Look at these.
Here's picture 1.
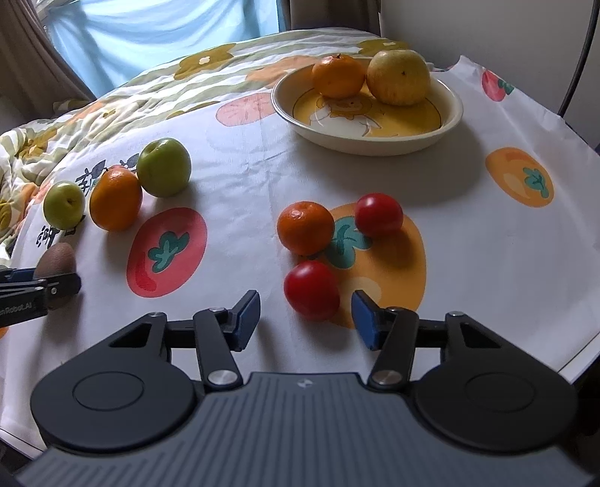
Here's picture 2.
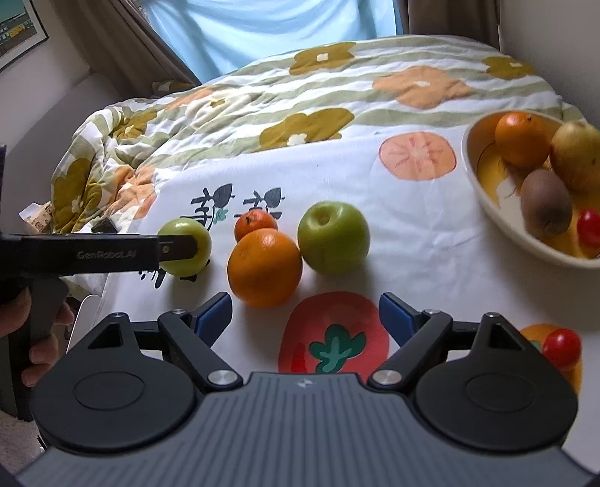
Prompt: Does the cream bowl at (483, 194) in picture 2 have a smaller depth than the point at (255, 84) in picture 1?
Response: Yes

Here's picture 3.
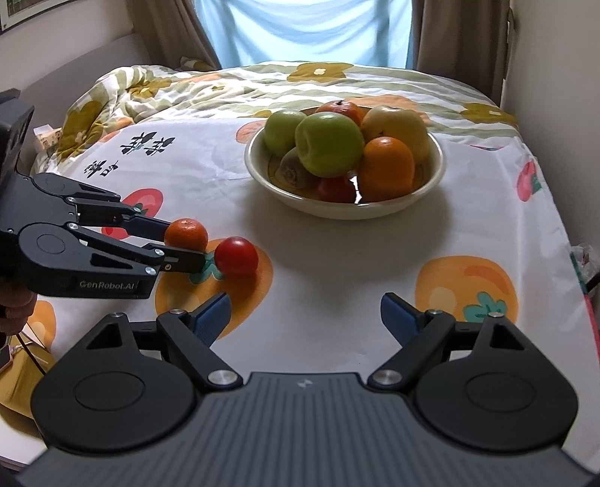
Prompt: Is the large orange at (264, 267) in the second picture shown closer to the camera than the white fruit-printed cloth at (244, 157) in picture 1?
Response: Yes

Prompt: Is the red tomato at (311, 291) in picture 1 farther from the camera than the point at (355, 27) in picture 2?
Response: No

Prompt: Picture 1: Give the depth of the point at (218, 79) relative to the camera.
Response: Roughly 82.3 cm

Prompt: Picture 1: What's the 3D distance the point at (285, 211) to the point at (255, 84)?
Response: Roughly 72.1 cm

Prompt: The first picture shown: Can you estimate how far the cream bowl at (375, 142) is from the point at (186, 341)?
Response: Roughly 18.4 cm

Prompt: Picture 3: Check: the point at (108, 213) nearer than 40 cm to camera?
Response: Yes

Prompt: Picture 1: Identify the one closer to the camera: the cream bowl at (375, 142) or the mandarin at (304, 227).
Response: The mandarin

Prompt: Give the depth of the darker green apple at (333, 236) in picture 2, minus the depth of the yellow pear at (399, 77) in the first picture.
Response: -5.7 cm

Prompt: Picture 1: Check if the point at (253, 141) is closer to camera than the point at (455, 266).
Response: No

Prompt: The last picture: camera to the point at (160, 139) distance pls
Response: Roughly 39.5 cm

